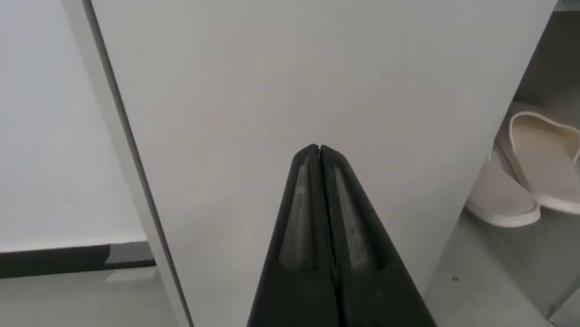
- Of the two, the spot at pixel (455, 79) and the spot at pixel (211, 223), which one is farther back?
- the spot at pixel (211, 223)
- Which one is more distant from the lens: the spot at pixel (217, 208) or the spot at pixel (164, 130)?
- the spot at pixel (217, 208)
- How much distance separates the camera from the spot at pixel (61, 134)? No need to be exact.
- ~539 millimeters
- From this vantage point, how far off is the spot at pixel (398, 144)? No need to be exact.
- ~307 millimeters
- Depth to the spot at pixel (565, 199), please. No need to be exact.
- ~410 millimeters
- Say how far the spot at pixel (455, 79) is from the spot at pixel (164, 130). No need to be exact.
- ~219 millimeters
